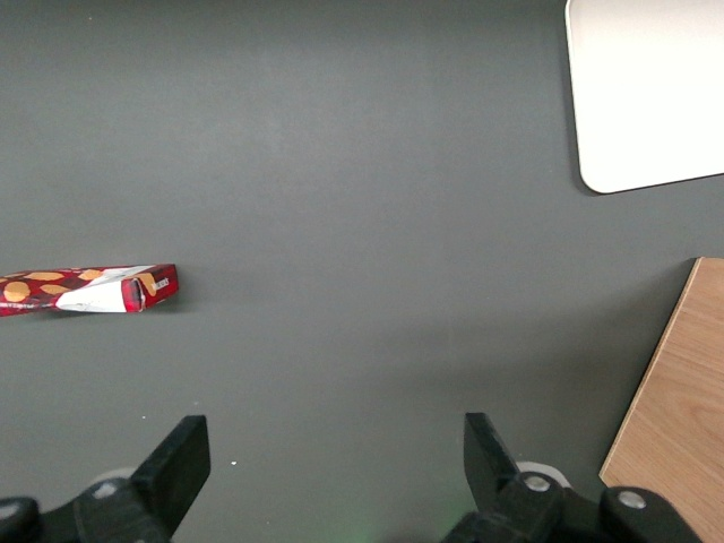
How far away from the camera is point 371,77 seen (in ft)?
1.889

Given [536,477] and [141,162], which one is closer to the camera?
[536,477]

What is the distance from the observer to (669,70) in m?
0.567

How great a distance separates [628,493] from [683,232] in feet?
2.109

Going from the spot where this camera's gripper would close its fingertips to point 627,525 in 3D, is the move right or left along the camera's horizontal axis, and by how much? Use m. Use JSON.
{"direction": "right", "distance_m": 0.064}

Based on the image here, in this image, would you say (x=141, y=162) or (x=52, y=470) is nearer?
(x=141, y=162)

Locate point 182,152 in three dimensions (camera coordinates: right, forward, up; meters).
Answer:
(-0.248, 0.593, 0.170)

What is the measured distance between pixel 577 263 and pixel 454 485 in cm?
37.7

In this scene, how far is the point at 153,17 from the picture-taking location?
1.864 feet

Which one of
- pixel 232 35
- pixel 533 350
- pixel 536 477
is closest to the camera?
pixel 536 477

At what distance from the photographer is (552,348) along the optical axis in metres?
0.628

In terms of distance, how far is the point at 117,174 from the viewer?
1.965 feet

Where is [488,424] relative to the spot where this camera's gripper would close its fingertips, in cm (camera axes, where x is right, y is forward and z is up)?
(5.0, -2.7, 0.7)

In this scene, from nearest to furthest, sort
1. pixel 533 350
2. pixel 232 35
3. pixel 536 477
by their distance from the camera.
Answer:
pixel 536 477 → pixel 232 35 → pixel 533 350

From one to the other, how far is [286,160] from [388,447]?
441mm

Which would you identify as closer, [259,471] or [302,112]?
[302,112]

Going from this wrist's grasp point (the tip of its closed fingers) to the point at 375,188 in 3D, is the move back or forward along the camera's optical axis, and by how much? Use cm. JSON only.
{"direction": "forward", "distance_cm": 43.4}

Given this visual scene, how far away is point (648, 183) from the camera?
23.20 inches

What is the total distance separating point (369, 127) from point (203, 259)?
0.293 m

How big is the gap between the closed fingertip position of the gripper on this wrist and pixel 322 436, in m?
0.526

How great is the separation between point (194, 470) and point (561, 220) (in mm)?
582

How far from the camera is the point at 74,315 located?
63.0cm

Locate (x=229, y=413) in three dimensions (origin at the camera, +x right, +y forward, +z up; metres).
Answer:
(-0.202, 0.649, -0.202)

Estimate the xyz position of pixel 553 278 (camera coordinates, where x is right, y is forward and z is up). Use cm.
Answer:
(26.4, 61.3, -0.2)

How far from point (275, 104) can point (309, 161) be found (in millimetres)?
86

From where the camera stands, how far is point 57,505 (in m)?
0.675

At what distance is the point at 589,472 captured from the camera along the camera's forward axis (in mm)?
657
